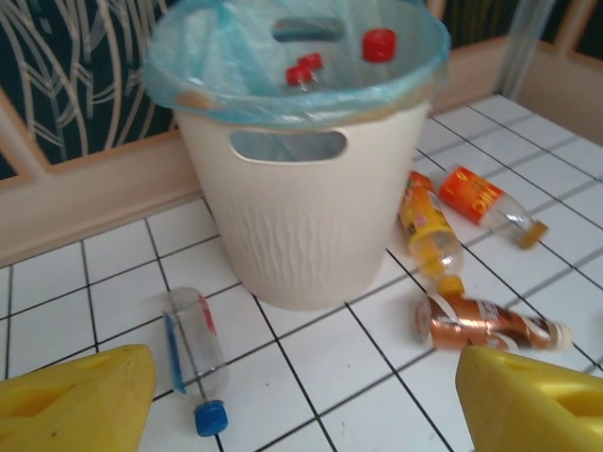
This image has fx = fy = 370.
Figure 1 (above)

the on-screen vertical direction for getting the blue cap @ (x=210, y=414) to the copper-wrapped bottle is up
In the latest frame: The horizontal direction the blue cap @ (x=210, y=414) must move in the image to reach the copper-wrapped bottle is right.
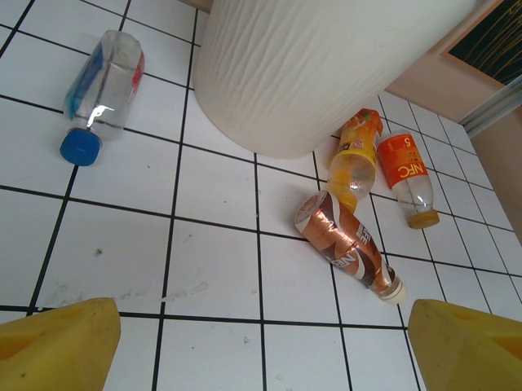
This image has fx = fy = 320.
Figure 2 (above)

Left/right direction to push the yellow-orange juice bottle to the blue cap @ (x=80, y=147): left.
